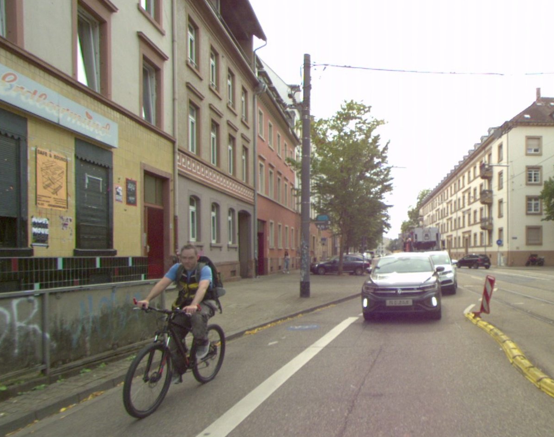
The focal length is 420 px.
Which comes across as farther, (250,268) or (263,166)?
(263,166)

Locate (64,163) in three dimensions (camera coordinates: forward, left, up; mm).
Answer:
(11009, 4341, 1126)

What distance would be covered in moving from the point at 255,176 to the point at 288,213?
931 cm

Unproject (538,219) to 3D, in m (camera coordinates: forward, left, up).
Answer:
(38.71, -27.17, 0.20)

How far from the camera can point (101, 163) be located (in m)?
12.2

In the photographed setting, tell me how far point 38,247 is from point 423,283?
25.9 feet

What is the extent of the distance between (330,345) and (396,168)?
27348 millimetres

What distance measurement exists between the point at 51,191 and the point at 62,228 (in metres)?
0.84

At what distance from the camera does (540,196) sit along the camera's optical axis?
1399 inches

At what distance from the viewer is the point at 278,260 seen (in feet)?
102

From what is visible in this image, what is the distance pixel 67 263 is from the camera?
421 inches

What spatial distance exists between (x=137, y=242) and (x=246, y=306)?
365cm

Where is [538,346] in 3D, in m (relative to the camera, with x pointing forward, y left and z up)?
(6.03, -4.34, -2.12)

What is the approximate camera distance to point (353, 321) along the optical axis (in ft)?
33.0

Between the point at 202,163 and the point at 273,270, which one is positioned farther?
the point at 273,270

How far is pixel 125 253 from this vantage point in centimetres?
1305

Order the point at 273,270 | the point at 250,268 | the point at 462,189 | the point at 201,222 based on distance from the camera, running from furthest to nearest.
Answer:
1. the point at 462,189
2. the point at 273,270
3. the point at 250,268
4. the point at 201,222

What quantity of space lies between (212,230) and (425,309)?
12.5 m

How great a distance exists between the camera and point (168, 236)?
610 inches

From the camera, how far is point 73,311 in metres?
5.81

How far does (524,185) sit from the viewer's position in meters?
39.3

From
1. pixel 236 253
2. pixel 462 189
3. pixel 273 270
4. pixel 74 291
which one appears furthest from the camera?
pixel 462 189

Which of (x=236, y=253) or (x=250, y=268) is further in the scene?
(x=250, y=268)
